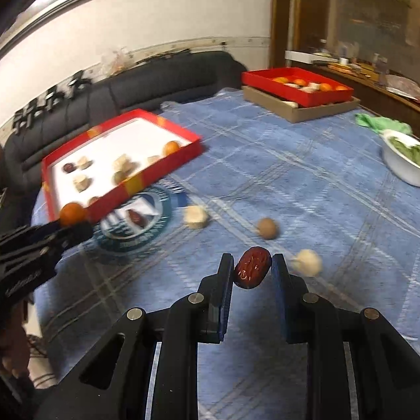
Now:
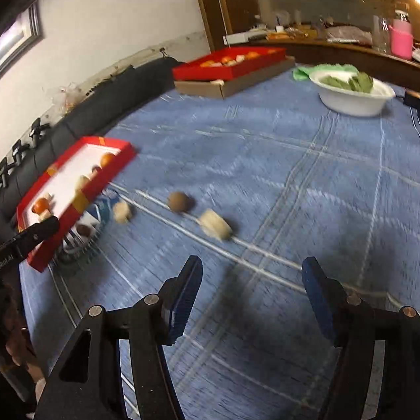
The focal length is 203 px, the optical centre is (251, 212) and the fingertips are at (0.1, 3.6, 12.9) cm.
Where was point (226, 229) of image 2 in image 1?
[320, 270]
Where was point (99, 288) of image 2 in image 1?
[155, 292]
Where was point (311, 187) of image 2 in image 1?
[375, 245]
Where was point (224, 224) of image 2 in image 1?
[320, 265]
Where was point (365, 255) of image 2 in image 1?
[402, 309]
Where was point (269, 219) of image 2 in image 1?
[343, 266]
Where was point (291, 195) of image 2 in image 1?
[361, 249]
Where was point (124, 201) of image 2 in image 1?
[197, 206]
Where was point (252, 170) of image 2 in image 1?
[331, 215]
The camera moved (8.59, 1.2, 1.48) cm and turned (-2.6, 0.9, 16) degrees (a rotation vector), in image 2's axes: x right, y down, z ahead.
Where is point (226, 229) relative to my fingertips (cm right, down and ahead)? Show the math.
Same point in image 1: (320, 270)
Lens distortion: small
Corrected for the turn = (320, 270) rotated by (2.6, -0.9, -16) degrees = (328, 240)
Shift in x = 328 - 226 = 102 px
Pixels from centre = 328 - 251 = 77 px
Depth = (focal length * move right - pixels from centre * move ahead) / shift = (203 * 8.59 - 77 * 1.48) / 102 = (1743.77 - 113.96) / 102 = 1629.81 / 102 = 16.0 cm
Right of the camera = (x - centre x) * depth / focal length = (226 - 251) * 16.0 / 203 = -2.0 cm
Down from the camera = (y - centre y) * depth / focal length = (229 - 212) * 16.0 / 203 = 1.3 cm
From the fingertips = (right, down, depth) - fingertips = (-2.0, 1.3, 16.0) - (0.1, 3.6, 12.9) = (-2.1, -2.3, 3.1) cm
Would closing now pinch that exact spot? no
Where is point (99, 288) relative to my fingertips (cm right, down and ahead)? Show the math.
Same point in image 1: (155, 292)
Lens distortion: too large to triangulate
Estimated depth ~ 14.9 cm
Right of the camera ~ -15.1 cm
Down from the camera ~ 7.6 cm
From the fingertips = (right, down, depth) - fingertips = (-15.1, 7.6, 14.9) - (0.1, 3.6, 12.9) = (-15.2, 4.0, 2.0) cm
Would closing now pinch that exact spot? no
